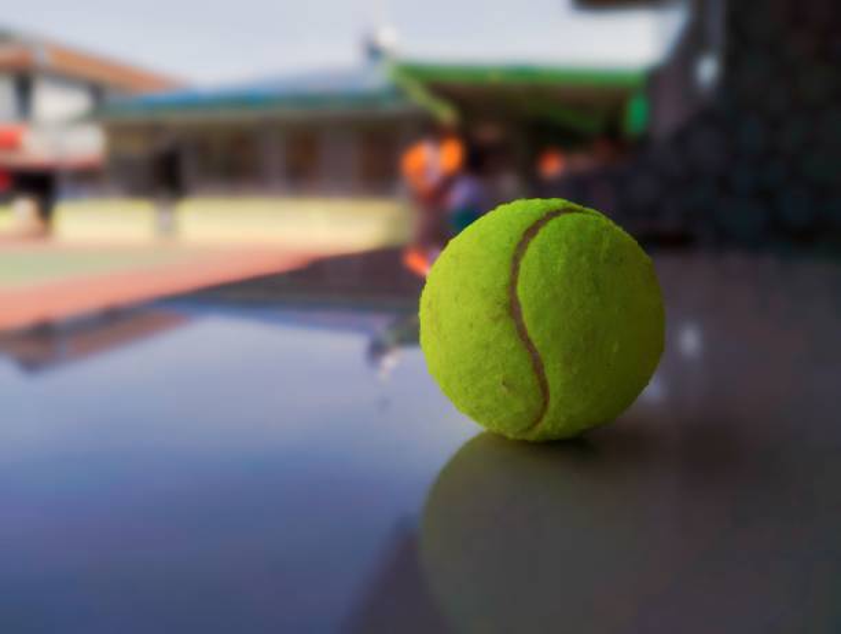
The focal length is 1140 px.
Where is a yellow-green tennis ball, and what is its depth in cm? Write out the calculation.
Location: (542, 319)
Edges: (421, 336), (660, 303)
Apparent span = sqrt((660 - 421)^2 + (336 - 303)^2) = 241 px
Real span: about 6.6 cm
Depth = focal length * real span / apparent span = 1140 * 6.6 / 241 = 31.2 cm
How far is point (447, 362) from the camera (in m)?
0.31
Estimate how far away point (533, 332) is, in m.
0.31
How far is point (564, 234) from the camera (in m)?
0.31
